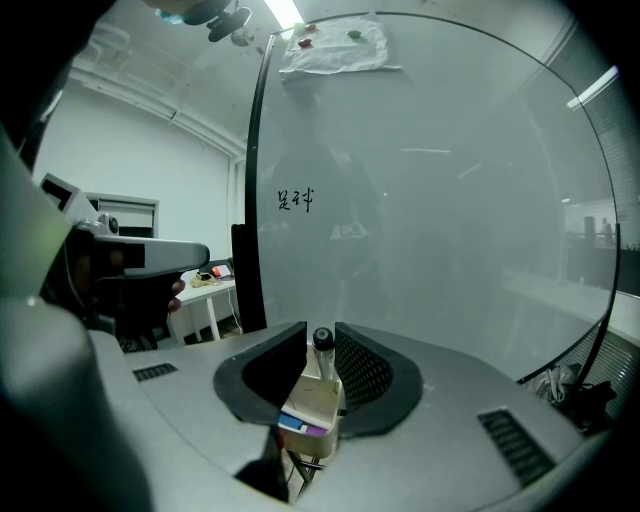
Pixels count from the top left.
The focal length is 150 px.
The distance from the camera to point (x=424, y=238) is 148 mm.
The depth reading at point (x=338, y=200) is 168 mm.
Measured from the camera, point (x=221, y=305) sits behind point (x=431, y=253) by 1828 mm.
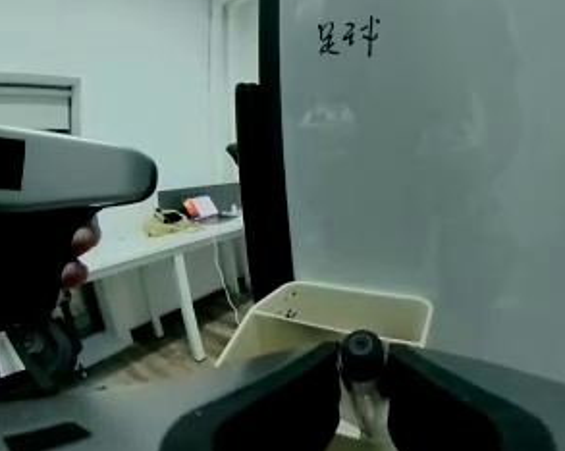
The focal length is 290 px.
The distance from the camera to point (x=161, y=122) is 2190 mm.
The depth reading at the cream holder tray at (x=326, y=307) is 229 mm.
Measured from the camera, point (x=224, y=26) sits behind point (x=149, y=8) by 464 mm.
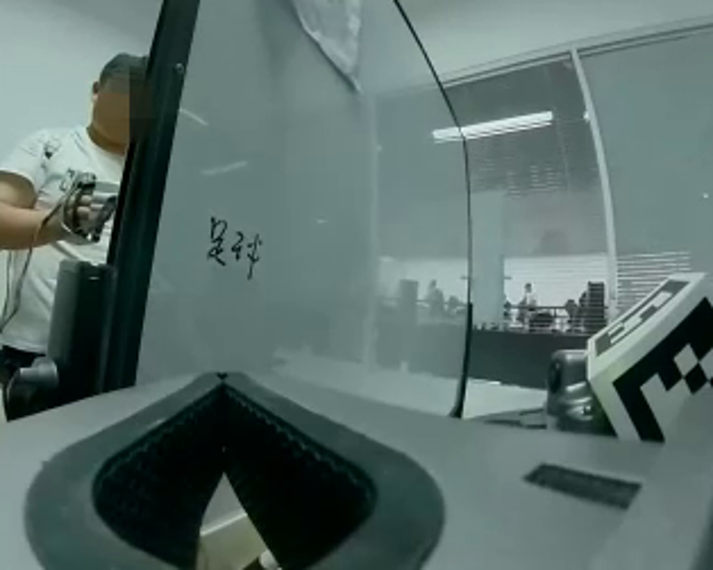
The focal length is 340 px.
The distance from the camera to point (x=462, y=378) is 1184 mm.
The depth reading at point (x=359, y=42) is 370 mm.
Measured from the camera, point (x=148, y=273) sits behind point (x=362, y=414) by 52 mm.
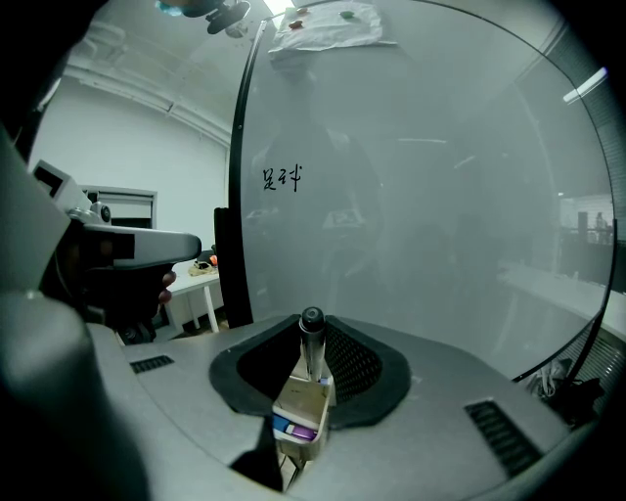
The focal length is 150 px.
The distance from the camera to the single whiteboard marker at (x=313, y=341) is 100 mm.
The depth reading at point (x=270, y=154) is 151 mm.
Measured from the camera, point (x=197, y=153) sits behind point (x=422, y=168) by 1547 mm.
